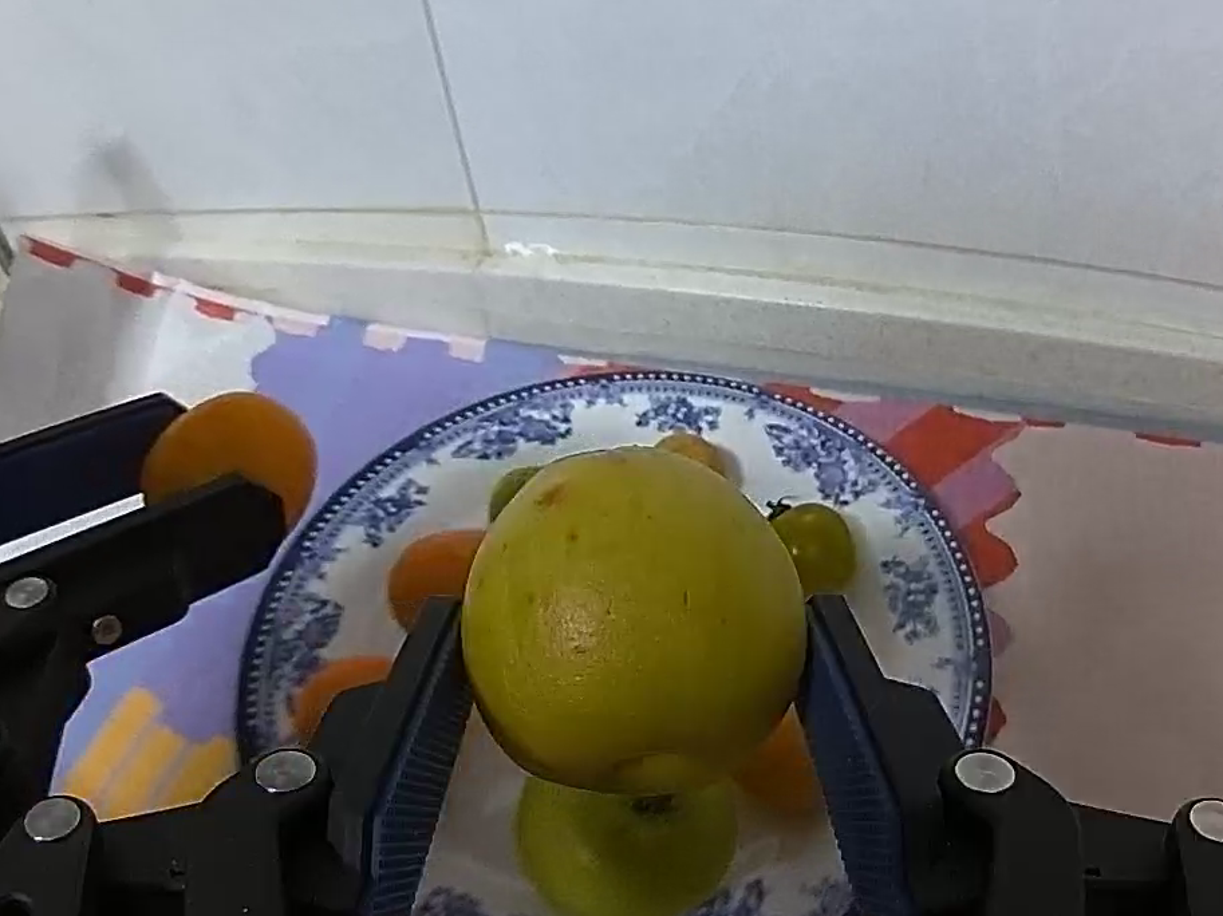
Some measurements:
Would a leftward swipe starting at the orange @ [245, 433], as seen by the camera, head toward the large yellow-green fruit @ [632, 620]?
no

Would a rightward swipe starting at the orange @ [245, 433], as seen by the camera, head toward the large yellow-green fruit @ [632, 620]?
yes

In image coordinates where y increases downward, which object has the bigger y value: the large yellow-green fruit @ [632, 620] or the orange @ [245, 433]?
the large yellow-green fruit

